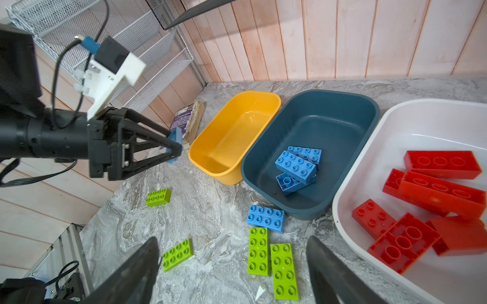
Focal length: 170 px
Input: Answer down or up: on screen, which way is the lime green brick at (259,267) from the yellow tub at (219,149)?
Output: Down.
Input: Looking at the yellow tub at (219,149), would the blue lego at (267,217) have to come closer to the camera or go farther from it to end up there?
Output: Farther.
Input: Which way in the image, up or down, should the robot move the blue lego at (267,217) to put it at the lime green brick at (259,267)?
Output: Down.
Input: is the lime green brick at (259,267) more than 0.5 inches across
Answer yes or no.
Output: Yes.
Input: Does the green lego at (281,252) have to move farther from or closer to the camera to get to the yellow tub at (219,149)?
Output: Farther.
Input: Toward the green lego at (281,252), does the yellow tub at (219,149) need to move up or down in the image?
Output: Down.
